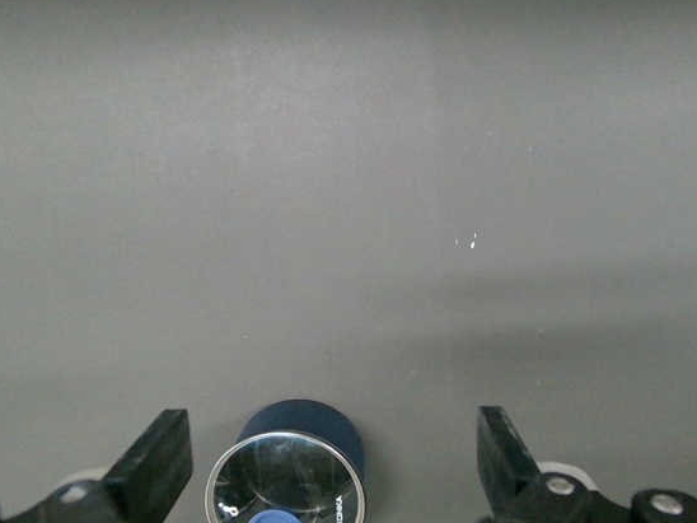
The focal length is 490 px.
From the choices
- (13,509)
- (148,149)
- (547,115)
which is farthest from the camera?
(13,509)

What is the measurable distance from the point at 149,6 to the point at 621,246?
576 mm

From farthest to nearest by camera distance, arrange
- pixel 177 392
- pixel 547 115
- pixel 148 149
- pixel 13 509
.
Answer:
pixel 13 509 → pixel 177 392 → pixel 148 149 → pixel 547 115

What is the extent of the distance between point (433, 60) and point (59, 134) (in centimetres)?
42.3

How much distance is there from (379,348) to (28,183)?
44.6cm

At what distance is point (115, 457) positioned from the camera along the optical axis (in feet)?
2.070

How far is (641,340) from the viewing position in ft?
1.815

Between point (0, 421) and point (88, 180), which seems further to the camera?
point (0, 421)

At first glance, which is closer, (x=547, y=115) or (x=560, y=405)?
(x=547, y=115)

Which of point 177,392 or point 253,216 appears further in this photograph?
point 177,392

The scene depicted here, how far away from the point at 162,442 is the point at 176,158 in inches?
18.65

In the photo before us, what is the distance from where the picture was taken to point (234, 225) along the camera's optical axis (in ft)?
1.850

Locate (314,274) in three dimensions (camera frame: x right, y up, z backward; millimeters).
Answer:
(-38, -14, -567)

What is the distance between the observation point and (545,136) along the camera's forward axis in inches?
20.46

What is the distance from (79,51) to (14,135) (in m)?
0.122

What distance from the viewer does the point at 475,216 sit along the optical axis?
0.541 m

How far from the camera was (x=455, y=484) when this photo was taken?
603 mm

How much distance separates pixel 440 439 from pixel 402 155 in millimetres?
340

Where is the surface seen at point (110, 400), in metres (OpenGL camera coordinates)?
(-0.293, -0.170, -0.616)

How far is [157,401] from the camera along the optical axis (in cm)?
61.2

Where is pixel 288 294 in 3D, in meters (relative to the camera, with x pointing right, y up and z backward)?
(-0.069, -0.038, -0.574)

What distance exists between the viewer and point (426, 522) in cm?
61.6

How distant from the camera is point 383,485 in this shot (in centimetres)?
61.1
